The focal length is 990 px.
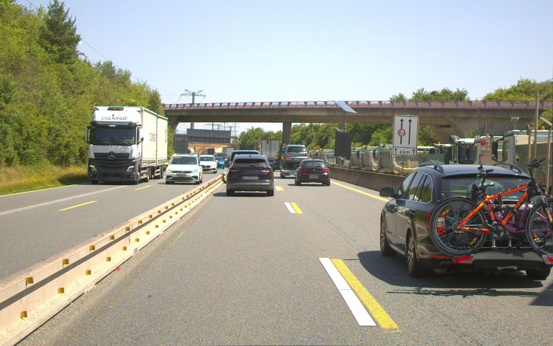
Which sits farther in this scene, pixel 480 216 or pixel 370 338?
pixel 480 216

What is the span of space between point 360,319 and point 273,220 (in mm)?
14102

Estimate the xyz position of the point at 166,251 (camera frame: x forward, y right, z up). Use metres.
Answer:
(15.67, -1.72, -1.29)

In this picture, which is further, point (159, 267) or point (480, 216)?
point (159, 267)

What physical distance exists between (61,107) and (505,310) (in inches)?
2191

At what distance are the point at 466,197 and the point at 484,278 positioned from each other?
63.4 inches

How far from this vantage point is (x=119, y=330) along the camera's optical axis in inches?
338

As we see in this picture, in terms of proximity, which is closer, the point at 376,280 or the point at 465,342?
the point at 465,342

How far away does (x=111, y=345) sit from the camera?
7930mm

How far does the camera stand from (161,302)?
10222 millimetres

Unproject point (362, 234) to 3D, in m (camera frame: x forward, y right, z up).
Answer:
(19.51, 1.73, -1.28)

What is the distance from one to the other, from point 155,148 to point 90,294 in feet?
142

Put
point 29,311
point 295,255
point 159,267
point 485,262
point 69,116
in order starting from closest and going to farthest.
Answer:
point 29,311, point 485,262, point 159,267, point 295,255, point 69,116

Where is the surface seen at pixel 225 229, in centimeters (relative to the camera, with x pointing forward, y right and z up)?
(2037, -101, -122)

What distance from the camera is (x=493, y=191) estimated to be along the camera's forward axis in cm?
1058

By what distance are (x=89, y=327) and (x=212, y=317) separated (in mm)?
1259

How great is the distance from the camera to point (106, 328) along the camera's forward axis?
8.69 meters

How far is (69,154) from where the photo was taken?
6490 centimetres

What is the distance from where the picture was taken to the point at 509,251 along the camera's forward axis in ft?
35.3

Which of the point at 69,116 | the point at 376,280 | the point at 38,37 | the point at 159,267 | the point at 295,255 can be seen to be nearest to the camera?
the point at 376,280

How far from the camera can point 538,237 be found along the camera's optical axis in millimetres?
10712

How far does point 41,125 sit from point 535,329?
164ft

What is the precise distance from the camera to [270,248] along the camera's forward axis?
16.3 metres
